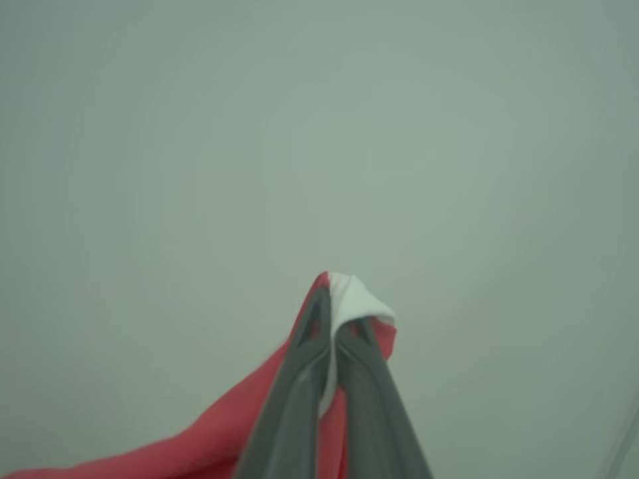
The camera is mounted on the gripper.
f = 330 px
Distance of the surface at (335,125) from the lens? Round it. around 64 cm
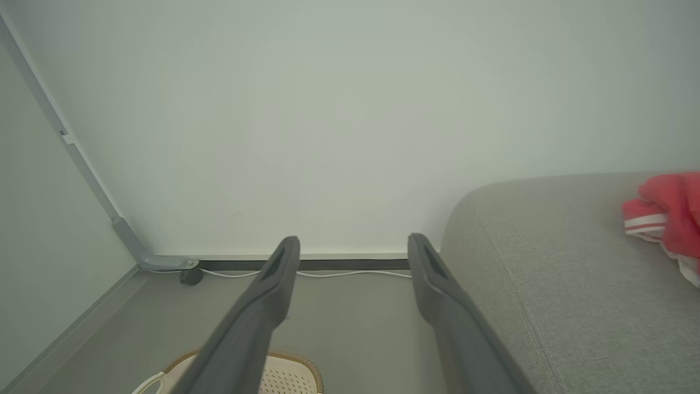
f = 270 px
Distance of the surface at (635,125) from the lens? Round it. around 53 cm
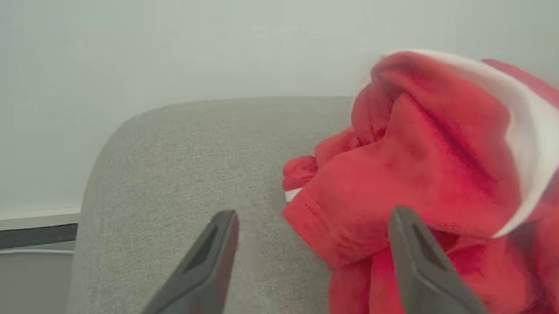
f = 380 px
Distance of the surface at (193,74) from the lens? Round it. around 59 cm
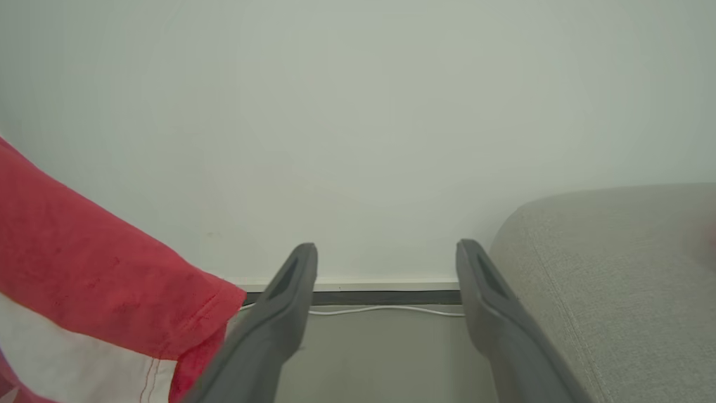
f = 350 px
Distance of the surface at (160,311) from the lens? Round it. around 22 cm
